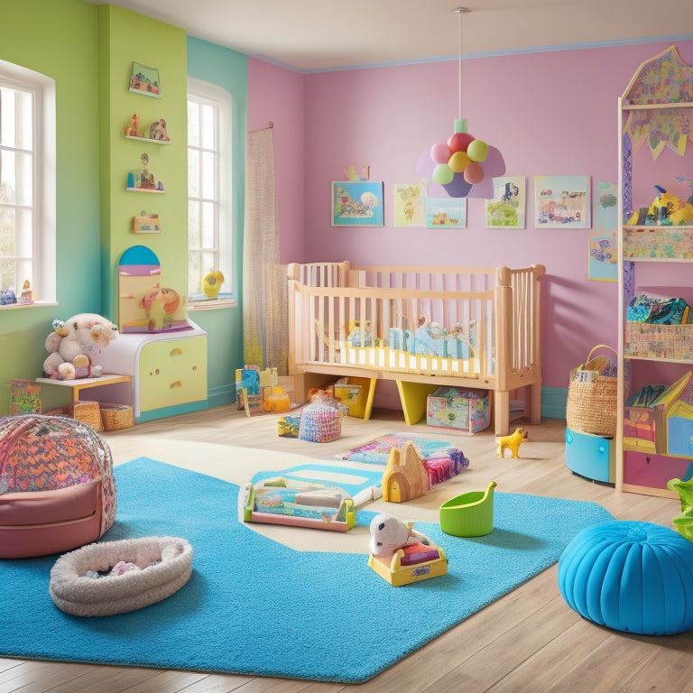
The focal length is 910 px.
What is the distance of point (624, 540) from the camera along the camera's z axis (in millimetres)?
2500

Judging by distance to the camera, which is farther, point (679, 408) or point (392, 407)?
point (392, 407)

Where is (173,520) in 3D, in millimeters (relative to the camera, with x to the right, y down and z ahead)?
(-650, 653, 3420)

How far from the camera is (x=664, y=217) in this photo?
148 inches

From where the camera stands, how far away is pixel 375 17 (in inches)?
195

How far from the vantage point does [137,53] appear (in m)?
5.09

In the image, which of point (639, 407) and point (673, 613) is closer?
point (673, 613)

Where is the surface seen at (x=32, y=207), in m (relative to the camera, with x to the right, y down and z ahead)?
(-1.67, -0.74, 4.82)

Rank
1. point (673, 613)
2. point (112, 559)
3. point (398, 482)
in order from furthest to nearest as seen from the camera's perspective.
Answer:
point (398, 482), point (112, 559), point (673, 613)

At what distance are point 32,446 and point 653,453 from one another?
2.48 m

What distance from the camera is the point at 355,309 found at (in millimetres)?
6113

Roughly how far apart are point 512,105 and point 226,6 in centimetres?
191

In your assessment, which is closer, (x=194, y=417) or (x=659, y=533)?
(x=659, y=533)

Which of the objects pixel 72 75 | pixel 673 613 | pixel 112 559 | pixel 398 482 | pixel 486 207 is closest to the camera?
pixel 673 613

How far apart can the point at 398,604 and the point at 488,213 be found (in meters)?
3.63

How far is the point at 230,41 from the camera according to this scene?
5602 mm

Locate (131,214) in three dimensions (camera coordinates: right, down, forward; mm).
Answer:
(-1222, -750, 5164)

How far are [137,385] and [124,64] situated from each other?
69.9 inches

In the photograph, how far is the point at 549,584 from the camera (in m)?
2.84

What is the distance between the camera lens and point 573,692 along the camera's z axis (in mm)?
2137

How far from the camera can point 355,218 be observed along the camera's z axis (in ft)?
20.9

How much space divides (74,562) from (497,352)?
112 inches

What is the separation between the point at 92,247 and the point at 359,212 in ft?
6.62
